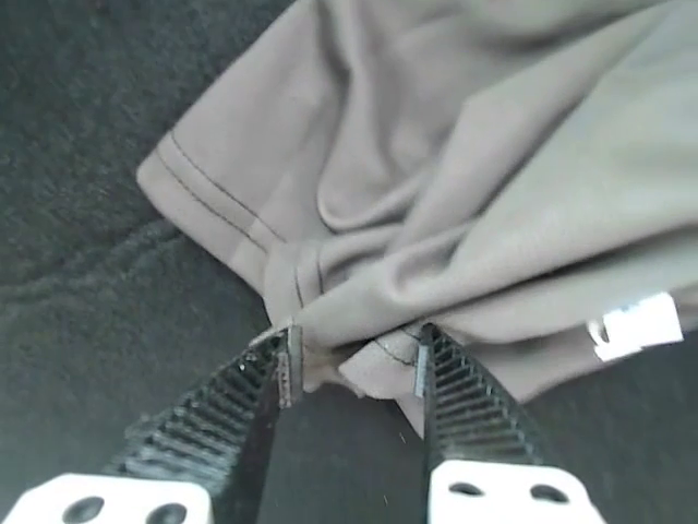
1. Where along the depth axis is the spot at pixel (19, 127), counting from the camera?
Looks like 17.3cm.
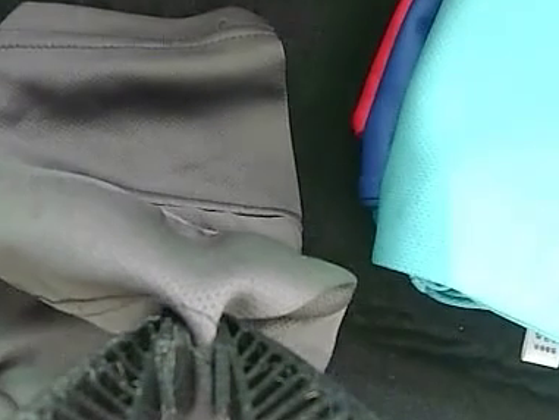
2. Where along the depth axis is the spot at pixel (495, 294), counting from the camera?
Looks like 20.4cm.
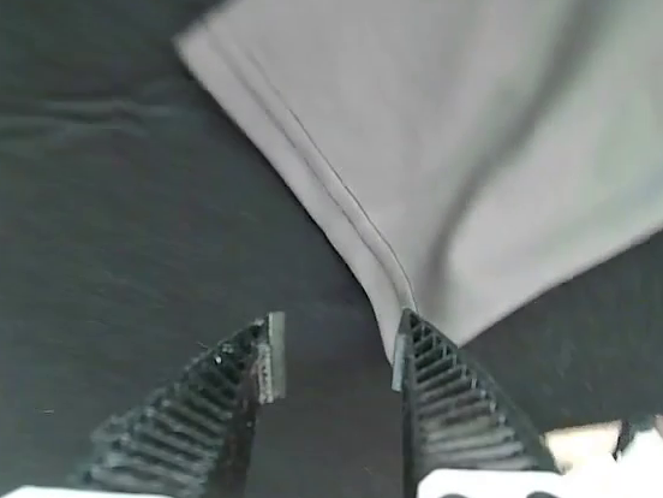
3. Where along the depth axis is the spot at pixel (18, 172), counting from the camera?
Looks like 21.3cm.
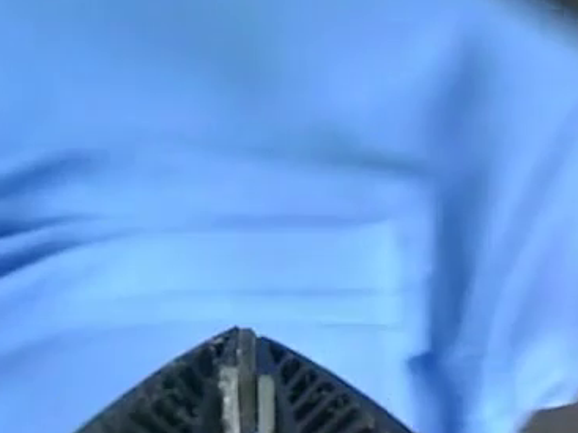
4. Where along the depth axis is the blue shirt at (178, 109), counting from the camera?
Looks like 15.1cm.
